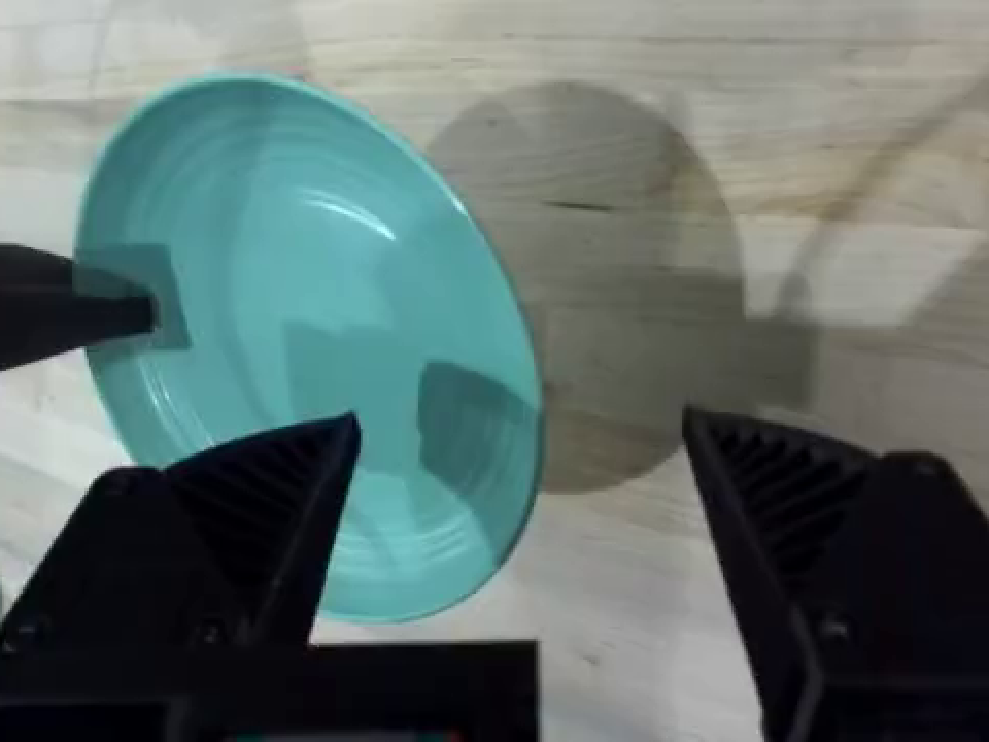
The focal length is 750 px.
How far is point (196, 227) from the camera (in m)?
0.246
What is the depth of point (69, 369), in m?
0.548
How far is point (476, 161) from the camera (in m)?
0.344
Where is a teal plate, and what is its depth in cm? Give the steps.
Location: (275, 215)
Edges: (99, 161), (527, 510)
Apparent size = sqrt((527 - 99)^2 + (510 - 161)^2) = 552 px
Physical size: about 16.9 cm
Depth = focal length * physical size / apparent size = 750 * 16.9 / 552 = 23.0 cm
